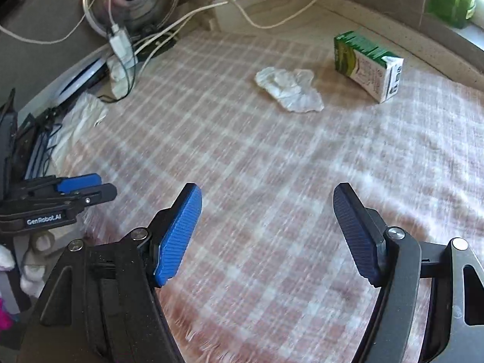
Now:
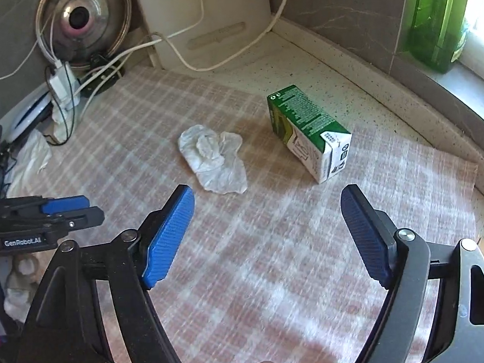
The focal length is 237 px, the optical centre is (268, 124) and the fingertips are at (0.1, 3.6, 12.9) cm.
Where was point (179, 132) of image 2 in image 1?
[253, 73]
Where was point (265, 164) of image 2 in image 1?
[335, 91]
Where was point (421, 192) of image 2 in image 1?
[456, 110]
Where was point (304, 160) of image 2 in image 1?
[366, 85]
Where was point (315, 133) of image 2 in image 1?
[378, 57]
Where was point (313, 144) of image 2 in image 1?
[378, 64]
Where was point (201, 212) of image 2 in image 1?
[286, 128]
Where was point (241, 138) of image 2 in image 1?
[312, 72]
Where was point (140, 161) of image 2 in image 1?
[218, 97]
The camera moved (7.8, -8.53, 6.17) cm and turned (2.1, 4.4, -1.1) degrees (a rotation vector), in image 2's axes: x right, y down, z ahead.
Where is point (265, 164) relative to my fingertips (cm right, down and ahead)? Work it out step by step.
Match in image 1: (335, 91)
Lens distortion: small
Corrected for the turn = (335, 91) rotated by (-2.1, -4.4, 1.1) degrees = (316, 101)
Shift in y = 101 - 164 = -63 px
Pixels from centre = 101 - 124 = -23 px
Depth = (focal length * move down - pixels from centre * move ahead) / shift = (237 * (-8.53) - (-23) * 6.17) / (-63) = (-2021.61 - (-141.91)) / (-63) = -1879.7 / (-63) = 29.8 cm
Right of the camera = (x - centre x) * depth / focal length = (265 - 268) * 29.8 / 237 = -0.4 cm
Down from the camera = (y - centre y) * depth / focal length = (164 - 124) * 29.8 / 237 = 5.0 cm
Offset = (right, down, depth) - fingertips = (-0.4, 5.0, 29.8) - (0.1, 3.6, 12.9) = (-0.5, 1.4, 16.9) cm
Between the fingers? no
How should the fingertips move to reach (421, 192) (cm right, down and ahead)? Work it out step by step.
Match in image 1: (456, 110)
Lens distortion: too large to triangulate
Depth ≈ 22.9 cm
Right of the camera ≈ 18.0 cm
Down from the camera ≈ 8.0 cm
Offset = (right, down, depth) - fingertips = (18.0, 8.0, 22.9) - (0.1, 3.6, 12.9) = (17.9, 4.4, 10.0) cm
Between the fingers? no
